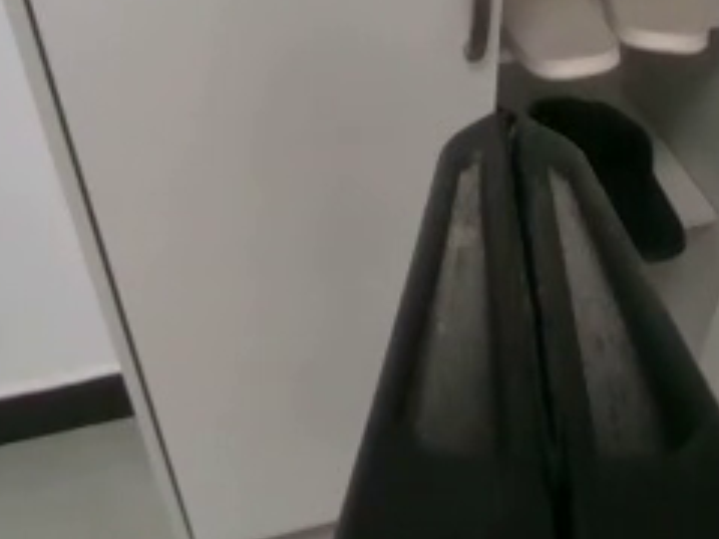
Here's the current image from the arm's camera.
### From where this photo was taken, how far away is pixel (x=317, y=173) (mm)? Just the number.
620

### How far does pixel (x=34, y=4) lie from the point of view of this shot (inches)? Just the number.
19.1

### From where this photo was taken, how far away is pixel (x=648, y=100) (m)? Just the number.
0.971

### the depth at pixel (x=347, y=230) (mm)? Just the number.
664

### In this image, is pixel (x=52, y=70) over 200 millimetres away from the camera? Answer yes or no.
yes

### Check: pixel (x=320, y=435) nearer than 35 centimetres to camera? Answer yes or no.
no

